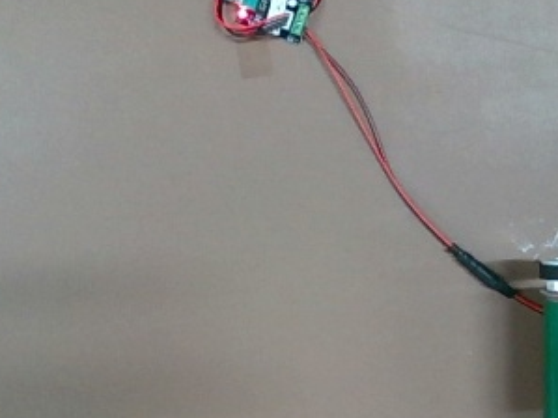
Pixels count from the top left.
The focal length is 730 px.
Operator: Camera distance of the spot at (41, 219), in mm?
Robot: I'd estimate 552 mm.
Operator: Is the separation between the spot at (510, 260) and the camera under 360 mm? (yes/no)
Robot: No
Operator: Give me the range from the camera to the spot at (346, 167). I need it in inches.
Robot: It's 21.3 in away.
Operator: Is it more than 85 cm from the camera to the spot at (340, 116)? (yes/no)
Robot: No
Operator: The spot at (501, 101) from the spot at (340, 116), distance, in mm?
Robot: My estimate is 117 mm.
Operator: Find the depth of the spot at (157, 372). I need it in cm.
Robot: Its depth is about 55.8 cm.
